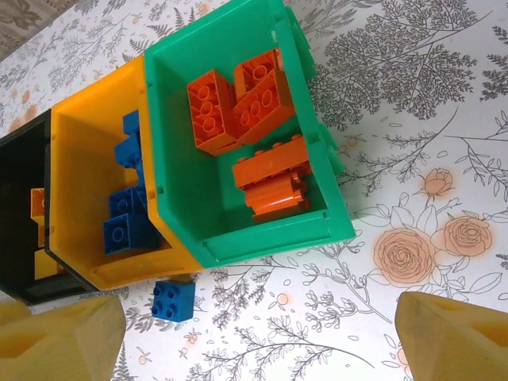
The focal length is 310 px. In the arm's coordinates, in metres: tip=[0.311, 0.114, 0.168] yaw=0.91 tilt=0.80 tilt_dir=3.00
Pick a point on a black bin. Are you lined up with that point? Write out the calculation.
Black bin: pixel (20, 198)
Going straight down, the gripper lands at: (354, 280)
Offset right in the image ≈ -0.352 m
Offset up in the image ≈ 0.088 m
Image right, in the arm's axes = (cos(yaw), sin(yaw)) = (cos(0.91), sin(0.91)) = (0.614, 0.790)
Image up, in the arm's axes = (-sin(yaw), cos(yaw)) = (-0.790, 0.614)
Move = offset right × image right + offset up × image up = -0.352 × (0.614, 0.790) + 0.088 × (-0.790, 0.614) = (-0.286, -0.224) m
Target = tip + move = (0.311, 0.114) + (-0.286, -0.224) = (0.025, -0.110) m
Length of the move = √((-0.286)² + (-0.224)²) = 0.363 m
Lined up (within 0.02 m)? 0.363 ≥ 0.02, so no
